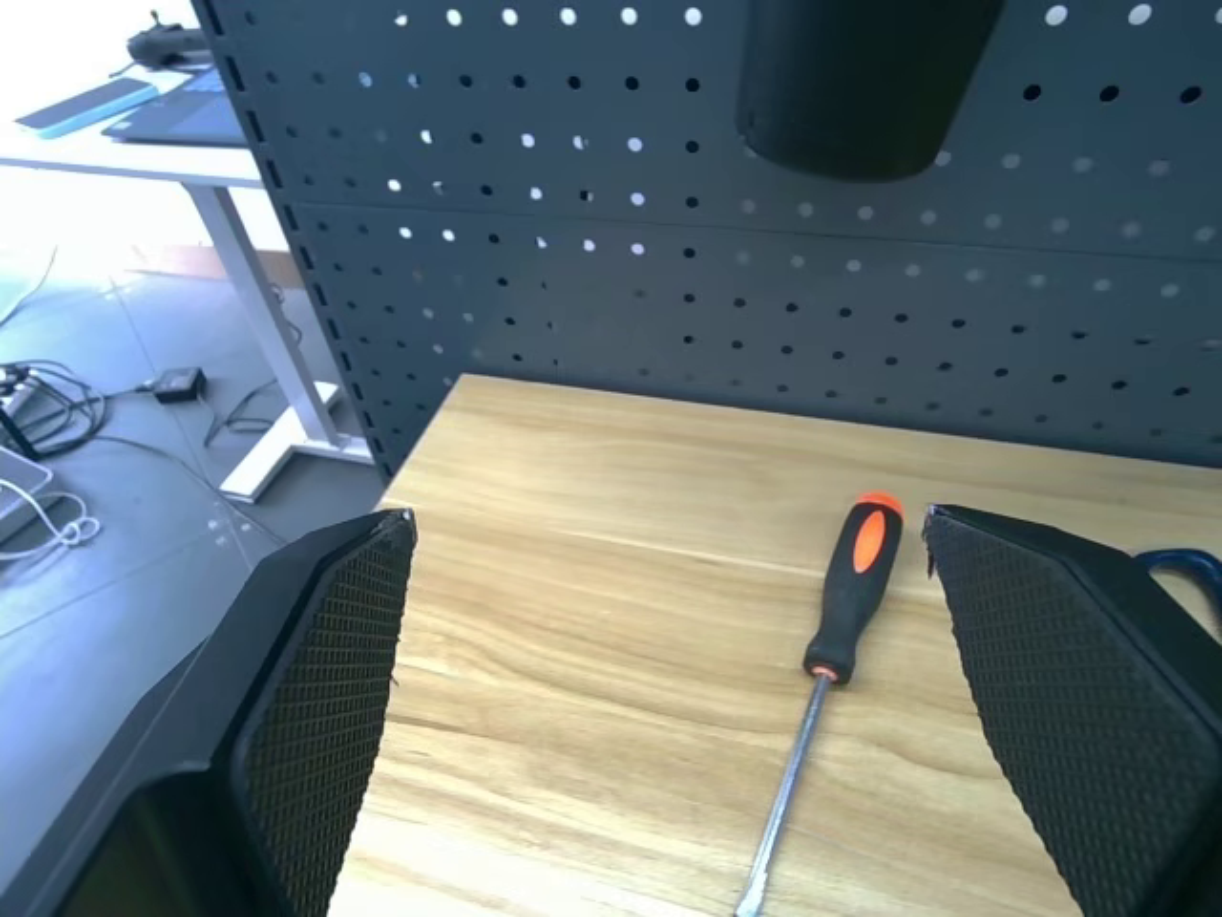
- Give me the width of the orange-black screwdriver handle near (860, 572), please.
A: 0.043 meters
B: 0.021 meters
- B
